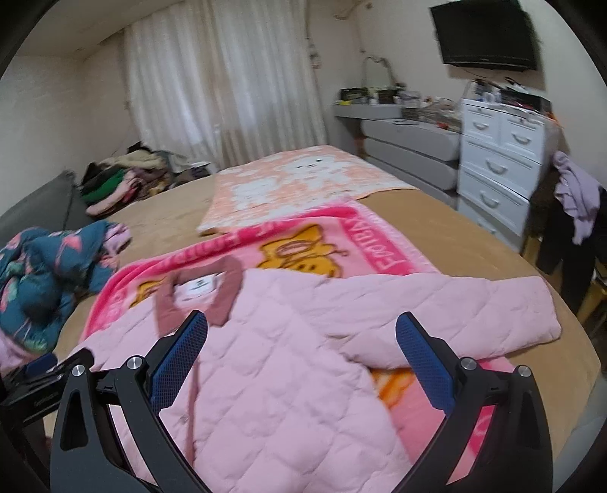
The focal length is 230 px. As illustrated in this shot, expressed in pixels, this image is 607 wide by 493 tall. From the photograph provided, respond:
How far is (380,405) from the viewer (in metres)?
0.231

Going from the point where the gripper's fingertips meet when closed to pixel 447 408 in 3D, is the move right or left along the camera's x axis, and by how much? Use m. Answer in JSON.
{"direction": "right", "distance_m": 0.048}

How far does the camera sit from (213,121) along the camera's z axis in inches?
84.69

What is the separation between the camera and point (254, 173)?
1.283 metres

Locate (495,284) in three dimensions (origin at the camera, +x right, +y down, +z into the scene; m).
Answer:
(0.378, 0.069, 0.332)

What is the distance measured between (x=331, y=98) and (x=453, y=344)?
2905mm

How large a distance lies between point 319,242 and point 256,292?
8.48 inches

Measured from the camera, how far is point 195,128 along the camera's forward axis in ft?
7.139

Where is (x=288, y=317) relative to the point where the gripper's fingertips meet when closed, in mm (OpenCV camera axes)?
(-23, 78, 246)

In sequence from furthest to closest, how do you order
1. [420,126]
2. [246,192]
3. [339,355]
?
1. [420,126]
2. [246,192]
3. [339,355]

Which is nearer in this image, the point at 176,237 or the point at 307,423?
the point at 307,423

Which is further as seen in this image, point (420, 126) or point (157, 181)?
point (157, 181)

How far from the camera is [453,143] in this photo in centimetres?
106.2

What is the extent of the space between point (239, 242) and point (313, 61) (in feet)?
8.675

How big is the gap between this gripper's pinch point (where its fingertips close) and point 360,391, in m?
0.205

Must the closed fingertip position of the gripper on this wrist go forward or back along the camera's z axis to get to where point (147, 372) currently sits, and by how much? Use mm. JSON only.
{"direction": "back", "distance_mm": 68}

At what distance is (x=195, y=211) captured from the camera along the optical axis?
1.000 meters

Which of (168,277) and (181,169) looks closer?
(168,277)

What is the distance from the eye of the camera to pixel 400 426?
0.213m

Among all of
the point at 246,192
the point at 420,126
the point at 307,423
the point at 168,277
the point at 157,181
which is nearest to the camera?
the point at 307,423

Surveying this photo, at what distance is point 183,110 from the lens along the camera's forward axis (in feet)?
6.599

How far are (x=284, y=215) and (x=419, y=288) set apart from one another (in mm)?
495

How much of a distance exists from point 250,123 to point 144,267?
2234 millimetres

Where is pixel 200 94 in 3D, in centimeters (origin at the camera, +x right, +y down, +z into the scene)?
(-110.1, -167.0, 194.6)

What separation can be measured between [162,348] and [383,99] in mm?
2504

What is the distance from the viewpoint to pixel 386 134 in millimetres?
1699

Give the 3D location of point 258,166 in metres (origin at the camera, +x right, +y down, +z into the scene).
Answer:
(-0.271, -0.525, 1.402)
